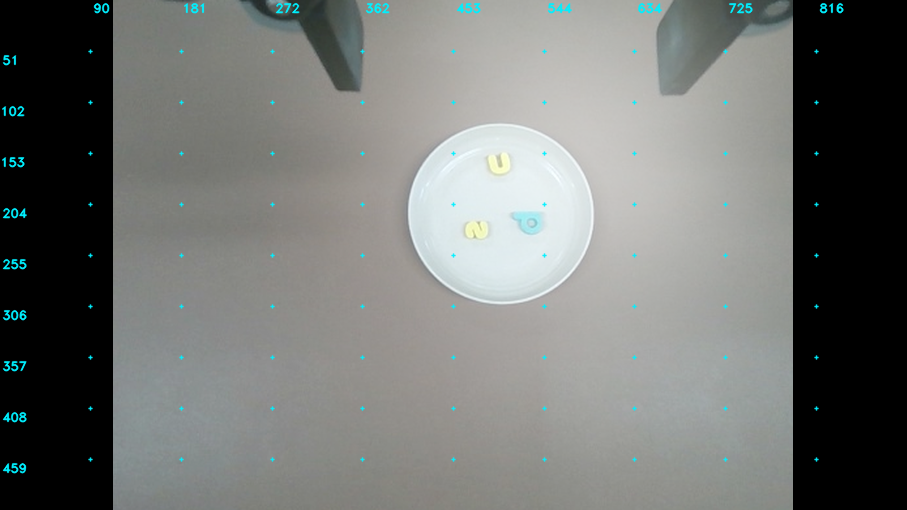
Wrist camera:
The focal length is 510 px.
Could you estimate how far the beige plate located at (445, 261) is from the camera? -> Approximately 21.4 in.
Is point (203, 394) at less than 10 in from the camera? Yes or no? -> No.
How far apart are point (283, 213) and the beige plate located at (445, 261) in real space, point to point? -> Approximately 7.4 in.
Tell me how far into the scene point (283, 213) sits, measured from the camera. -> Approximately 22.3 in.
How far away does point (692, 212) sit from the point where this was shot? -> Approximately 22.1 in.
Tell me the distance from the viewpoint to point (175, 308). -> Approximately 21.6 in.
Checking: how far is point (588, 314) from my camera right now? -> Approximately 21.4 in.
